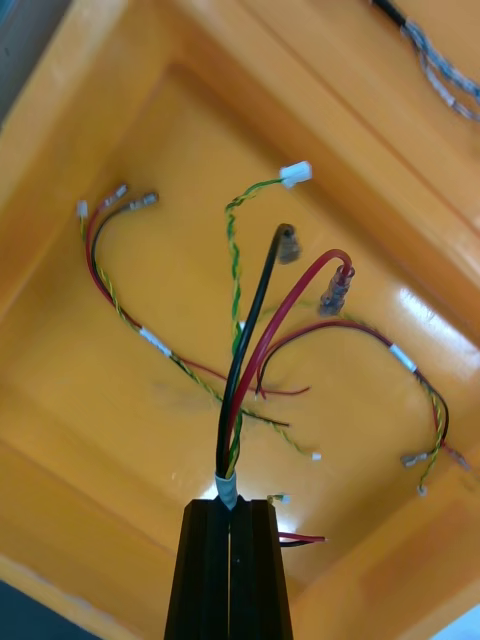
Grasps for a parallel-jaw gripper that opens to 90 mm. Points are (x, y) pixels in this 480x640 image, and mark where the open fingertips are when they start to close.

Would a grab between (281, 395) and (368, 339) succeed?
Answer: No

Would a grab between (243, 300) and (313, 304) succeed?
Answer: Yes

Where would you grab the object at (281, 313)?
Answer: [[284, 349], [293, 261]]

